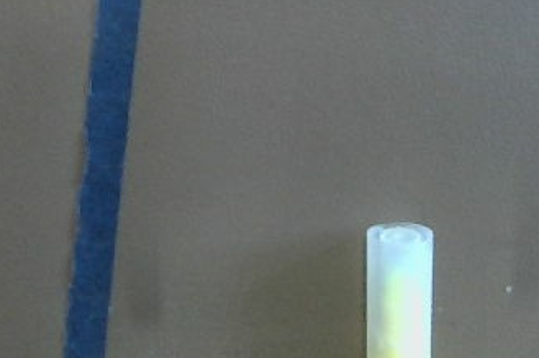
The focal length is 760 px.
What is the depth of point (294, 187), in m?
0.183
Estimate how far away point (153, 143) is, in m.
0.179
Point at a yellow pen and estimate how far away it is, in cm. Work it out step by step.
Position in the image: (400, 249)
Edge pixels: (368, 351), (430, 351)
Apparent size = 430 − 368 = 62 px
Real size ≈ 1.5 cm
Distance from the camera = focal length × real size ÷ apparent size = 760 × 1.5 ÷ 62 = 18.4 cm
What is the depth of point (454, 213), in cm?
18.7
